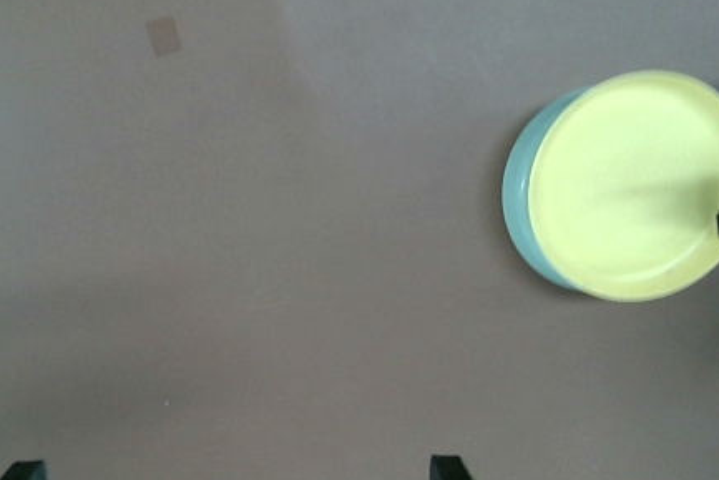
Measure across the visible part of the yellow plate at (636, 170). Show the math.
Actual span ≈ 19.3 cm
Edge pixels: (641, 72), (641, 299)
Apparent span = 299 - 72 = 227 px
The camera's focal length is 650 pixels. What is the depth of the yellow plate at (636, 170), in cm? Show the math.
Distance = focal length · actual span / apparent span = 650 · 19.3 / 227 = 55.3 cm
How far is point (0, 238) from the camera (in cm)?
55.1
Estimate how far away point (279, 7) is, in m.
0.534
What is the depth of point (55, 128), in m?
0.541
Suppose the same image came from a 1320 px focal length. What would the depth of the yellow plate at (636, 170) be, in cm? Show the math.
Distance = focal length · actual span / apparent span = 1320 · 19.3 / 227 = 112.2 cm
